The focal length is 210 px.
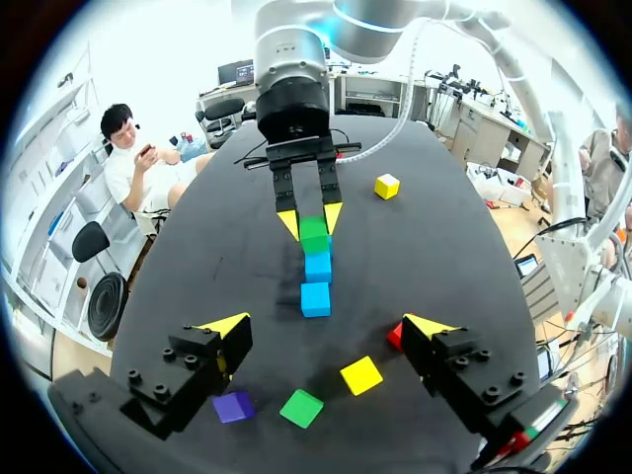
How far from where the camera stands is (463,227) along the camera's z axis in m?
0.314

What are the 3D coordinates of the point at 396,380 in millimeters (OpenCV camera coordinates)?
(78, 153, 182)

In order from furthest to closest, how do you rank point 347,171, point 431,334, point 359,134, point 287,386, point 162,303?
point 359,134, point 347,171, point 162,303, point 287,386, point 431,334

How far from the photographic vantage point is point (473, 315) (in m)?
0.219

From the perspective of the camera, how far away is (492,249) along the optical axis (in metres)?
0.283

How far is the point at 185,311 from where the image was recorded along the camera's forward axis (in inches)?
9.10

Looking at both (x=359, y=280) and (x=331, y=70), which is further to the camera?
(x=331, y=70)

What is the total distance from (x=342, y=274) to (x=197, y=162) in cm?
111.6

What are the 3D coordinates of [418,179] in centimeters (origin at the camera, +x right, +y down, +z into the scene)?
(19.8, -13.3, 39.9)

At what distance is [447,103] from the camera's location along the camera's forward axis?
1.671m

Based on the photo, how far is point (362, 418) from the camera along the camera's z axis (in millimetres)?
158

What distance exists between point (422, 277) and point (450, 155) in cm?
43.2

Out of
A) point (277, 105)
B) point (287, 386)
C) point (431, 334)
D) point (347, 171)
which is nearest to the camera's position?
point (431, 334)

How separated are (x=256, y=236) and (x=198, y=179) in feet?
0.915

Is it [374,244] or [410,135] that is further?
[410,135]

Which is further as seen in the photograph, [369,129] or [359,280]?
[369,129]

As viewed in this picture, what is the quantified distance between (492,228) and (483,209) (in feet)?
0.174

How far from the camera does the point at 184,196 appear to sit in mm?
393

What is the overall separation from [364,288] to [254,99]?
2924 millimetres

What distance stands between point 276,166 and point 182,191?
2.785 ft

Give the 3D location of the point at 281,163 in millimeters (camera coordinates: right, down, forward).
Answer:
(-49, -88, 220)

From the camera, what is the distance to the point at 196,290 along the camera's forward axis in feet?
0.826

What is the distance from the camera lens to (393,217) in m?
0.330
